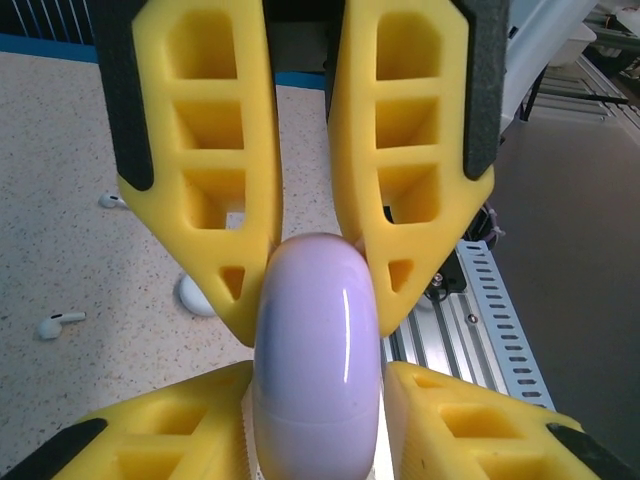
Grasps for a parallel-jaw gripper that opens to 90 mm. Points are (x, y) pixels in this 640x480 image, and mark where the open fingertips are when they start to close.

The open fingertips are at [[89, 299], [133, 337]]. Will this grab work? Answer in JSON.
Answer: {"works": false, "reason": "misses"}

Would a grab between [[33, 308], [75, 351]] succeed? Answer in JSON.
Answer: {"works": true}

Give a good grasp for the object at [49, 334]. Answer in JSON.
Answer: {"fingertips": [[52, 310], [71, 341]]}

